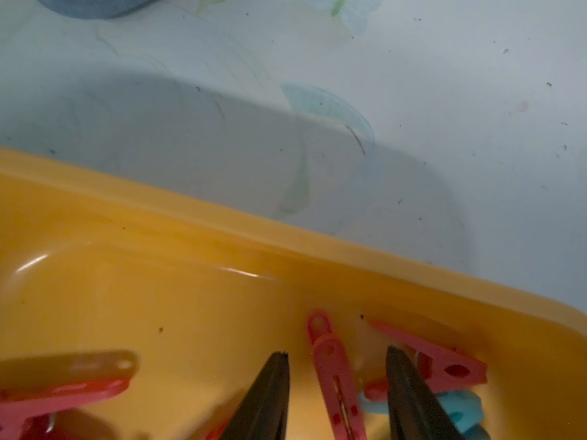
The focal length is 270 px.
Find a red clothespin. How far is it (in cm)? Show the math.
Pixel: (328, 352)
Endpoints: (319, 381), (351, 372)
Size in the image = √((351 − 319)² + (381 − 372)²) = 33 px
True size ≈ 1.4 cm
Distance from the camera = focal length × true size / size in the image = 270 × 1.4 / 33 = 11.5 cm
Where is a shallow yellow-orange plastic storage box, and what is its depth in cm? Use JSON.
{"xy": [103, 275], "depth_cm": 11.8}
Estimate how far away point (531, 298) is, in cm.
7.8
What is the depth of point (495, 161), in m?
0.164
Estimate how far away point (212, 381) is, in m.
0.118
